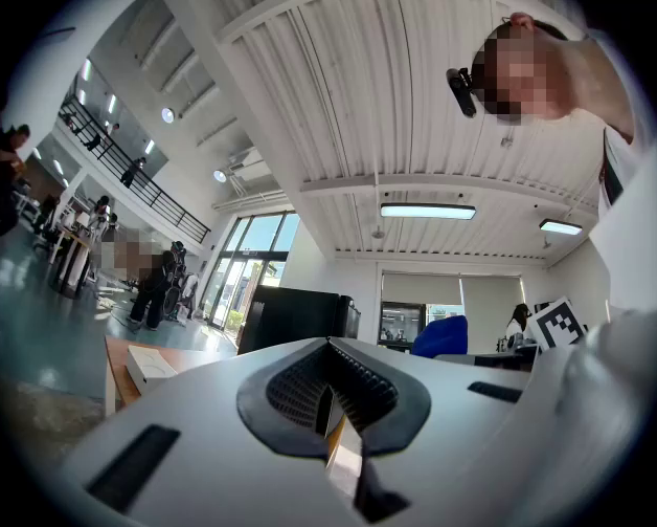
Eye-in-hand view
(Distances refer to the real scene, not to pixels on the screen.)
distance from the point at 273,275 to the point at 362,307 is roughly 2.84 m
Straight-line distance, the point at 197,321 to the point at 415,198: 6.63 m.
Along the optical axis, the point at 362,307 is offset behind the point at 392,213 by 1.35 m.
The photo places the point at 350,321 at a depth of 0.55 m.
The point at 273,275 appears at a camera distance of 4.67 m.
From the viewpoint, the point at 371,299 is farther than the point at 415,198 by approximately 1.27 m.
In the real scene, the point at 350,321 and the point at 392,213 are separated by 1.76 m, point to point.
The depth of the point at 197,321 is 4.19 m.
